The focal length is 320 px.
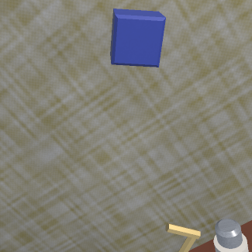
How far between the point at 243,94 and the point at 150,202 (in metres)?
0.082

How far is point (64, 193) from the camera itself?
18.7 cm

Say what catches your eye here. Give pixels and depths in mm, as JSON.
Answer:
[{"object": "plug", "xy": [231, 243], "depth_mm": 191}, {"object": "hex key", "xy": [187, 243], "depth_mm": 207}, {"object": "cube", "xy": [136, 37], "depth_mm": 128}]

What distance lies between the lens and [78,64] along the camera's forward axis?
152 mm

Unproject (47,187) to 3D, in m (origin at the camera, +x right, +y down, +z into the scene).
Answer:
(-0.046, 0.037, 0.185)

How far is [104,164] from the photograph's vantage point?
0.590 ft

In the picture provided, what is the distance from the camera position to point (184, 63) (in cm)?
15.6

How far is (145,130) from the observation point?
172mm

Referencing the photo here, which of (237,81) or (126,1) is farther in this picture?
(237,81)

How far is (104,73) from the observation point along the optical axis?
6.11 inches

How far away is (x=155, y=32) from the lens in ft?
0.420

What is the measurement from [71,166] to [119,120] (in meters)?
0.040

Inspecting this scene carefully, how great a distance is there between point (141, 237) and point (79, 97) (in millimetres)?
105

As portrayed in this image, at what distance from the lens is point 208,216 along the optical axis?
0.665 feet

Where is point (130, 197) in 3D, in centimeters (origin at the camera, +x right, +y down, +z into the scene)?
(0.3, 4.3, 19.2)
